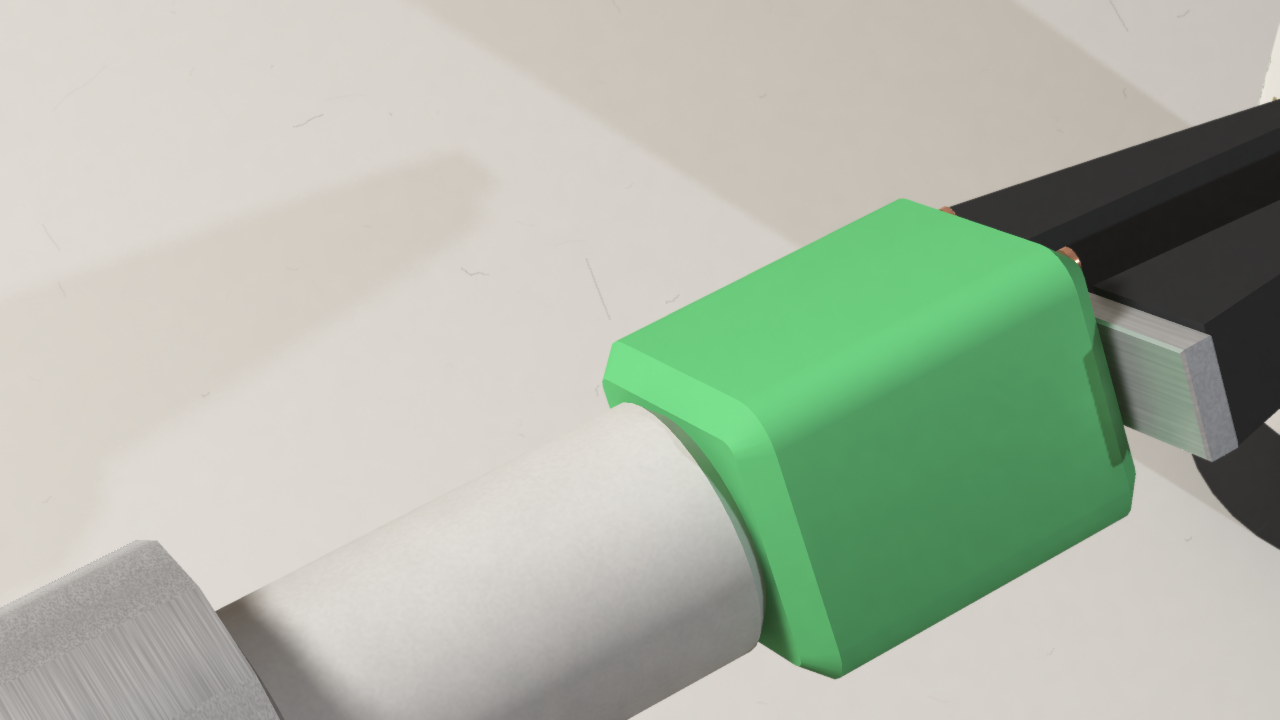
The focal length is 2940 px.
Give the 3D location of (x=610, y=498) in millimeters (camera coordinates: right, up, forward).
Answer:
(-4, -20, 428)

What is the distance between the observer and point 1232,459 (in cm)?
68.9

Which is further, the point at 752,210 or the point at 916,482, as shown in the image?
the point at 752,210

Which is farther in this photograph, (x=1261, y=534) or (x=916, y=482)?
(x=1261, y=534)

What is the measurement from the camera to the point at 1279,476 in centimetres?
67.7

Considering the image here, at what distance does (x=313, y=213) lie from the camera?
2.479 feet

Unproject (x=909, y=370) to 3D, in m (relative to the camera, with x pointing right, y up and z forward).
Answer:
(0.040, -0.002, 0.432)

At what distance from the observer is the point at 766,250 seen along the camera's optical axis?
2.457 ft

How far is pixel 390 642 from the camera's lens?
41.4 cm

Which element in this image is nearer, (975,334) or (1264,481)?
(975,334)

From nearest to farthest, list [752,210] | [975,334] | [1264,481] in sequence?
1. [975,334]
2. [1264,481]
3. [752,210]

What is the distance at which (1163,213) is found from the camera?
1.627 feet

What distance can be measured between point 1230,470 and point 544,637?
0.313 m

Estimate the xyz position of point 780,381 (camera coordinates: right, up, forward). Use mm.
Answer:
(21, -3, 430)

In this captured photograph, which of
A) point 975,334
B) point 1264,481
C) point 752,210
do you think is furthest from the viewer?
point 752,210

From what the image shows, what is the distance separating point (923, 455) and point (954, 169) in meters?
0.337

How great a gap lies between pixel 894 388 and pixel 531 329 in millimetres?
310

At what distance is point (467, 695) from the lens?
1.364 ft

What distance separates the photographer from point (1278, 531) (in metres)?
0.691

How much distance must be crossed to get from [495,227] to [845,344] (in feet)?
1.074

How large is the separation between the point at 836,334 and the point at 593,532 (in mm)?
48

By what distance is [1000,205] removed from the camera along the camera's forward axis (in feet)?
1.646

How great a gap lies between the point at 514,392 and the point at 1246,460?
17.7 centimetres
